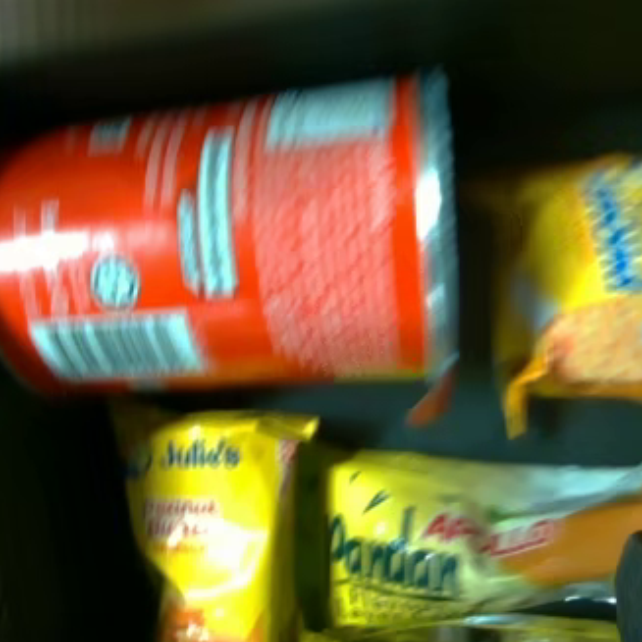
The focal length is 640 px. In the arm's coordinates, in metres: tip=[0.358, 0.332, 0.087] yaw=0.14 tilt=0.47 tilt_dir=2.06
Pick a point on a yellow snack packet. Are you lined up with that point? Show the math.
Yellow snack packet: pixel (440, 538)
Spot straight below the gripper: (343, 489)
Gap right in the image ≈ 0.024 m
Gap up in the image ≈ -0.009 m
Image right, in the arm's axes = (cos(yaw), sin(yaw)) = (cos(0.14), sin(0.14)) = (0.990, 0.140)
Image up, in the arm's axes = (-sin(yaw), cos(yaw)) = (-0.140, 0.990)
Move = gap right * image right + gap up * image up = 0.024 * (0.990, 0.140) + (-0.009) * (-0.140, 0.990) = (0.025, -0.006) m
Target = tip + move = (0.358, 0.332) + (0.025, -0.006) = (0.383, 0.326) m
Length of the move = sqrt(0.025^2 + (-0.006)^2) = 0.026 m
Lined up (within 0.02 m)? 0.026 >= 0.02, so no
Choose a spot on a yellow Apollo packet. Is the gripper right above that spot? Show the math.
Yellow Apollo packet: pixel (613, 275)
Spot straight below the gripper: (343, 489)
Gap right in the image ≈ 0.062 m
Gap up in the image ≈ 0.053 m
Image right, in the arm's axes = (cos(yaw), sin(yaw)) = (cos(0.14), sin(0.14)) = (0.990, 0.140)
Image up, in the arm's axes = (-sin(yaw), cos(yaw)) = (-0.140, 0.990)
Move = gap right * image right + gap up * image up = 0.062 * (0.990, 0.140) + 0.053 * (-0.140, 0.990) = (0.054, 0.061) m
Target = tip + move = (0.358, 0.332) + (0.054, 0.061) = (0.412, 0.393) m
Length of the move = sqrt(0.054^2 + 0.061^2) = 0.081 m
Lined up (within 0.02 m)? 0.081 >= 0.02, so no
